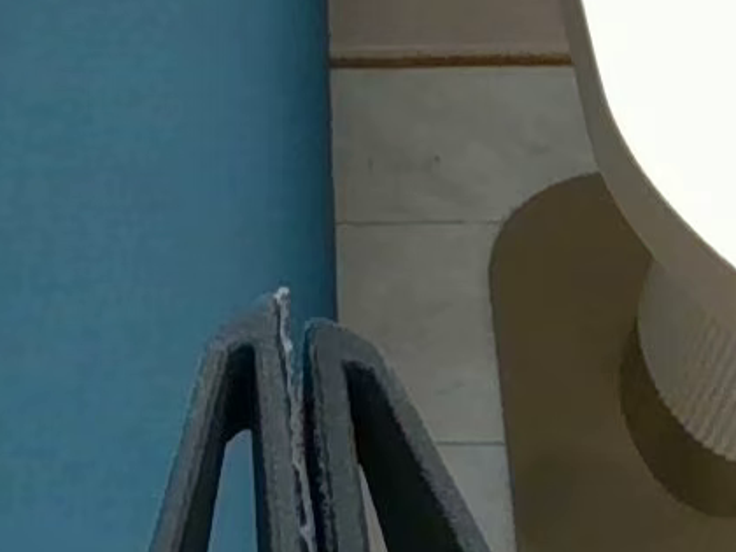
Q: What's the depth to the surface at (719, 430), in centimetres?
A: about 109 centimetres
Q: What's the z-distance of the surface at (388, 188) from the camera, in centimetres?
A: about 158 centimetres
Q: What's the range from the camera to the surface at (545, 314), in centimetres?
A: about 135 centimetres
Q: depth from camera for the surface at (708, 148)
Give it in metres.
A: about 0.38 metres
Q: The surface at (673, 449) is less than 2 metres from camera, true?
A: yes
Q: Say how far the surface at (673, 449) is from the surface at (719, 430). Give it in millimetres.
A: about 76 millimetres
